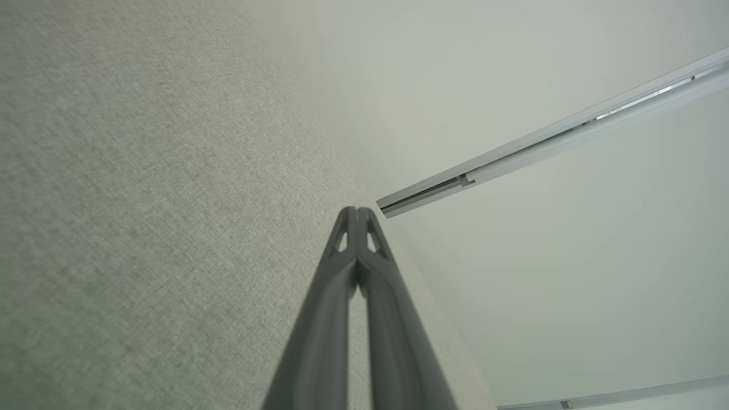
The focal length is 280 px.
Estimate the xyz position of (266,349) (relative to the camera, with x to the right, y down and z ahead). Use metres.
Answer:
(-0.058, 0.093, 0.168)

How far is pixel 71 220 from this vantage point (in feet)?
0.38

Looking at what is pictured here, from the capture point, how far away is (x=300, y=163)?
290 mm

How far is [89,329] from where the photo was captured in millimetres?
108

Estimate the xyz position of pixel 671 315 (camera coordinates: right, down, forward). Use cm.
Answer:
(78.6, 30.2, 66.0)

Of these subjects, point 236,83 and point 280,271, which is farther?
point 236,83

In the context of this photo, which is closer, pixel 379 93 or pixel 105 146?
pixel 105 146

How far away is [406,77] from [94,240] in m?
0.59

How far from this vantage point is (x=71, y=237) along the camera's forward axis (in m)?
0.12

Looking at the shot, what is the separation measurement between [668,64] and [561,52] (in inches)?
7.04

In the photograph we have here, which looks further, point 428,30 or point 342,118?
point 342,118

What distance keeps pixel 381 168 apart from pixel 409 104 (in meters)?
0.17

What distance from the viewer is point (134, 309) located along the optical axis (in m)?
0.12

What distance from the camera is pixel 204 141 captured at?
193 mm

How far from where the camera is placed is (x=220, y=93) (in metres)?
0.23

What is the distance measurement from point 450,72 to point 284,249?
1.655 feet

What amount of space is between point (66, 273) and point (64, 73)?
0.10 meters

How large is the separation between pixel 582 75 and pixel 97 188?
0.68 meters

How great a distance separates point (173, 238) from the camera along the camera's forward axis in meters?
0.15

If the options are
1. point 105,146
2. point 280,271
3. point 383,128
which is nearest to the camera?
point 105,146

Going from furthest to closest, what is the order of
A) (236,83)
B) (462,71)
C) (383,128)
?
(383,128) → (462,71) → (236,83)

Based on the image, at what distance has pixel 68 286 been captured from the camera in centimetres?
10.8

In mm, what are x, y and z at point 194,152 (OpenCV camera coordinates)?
(-111, -30, 183)
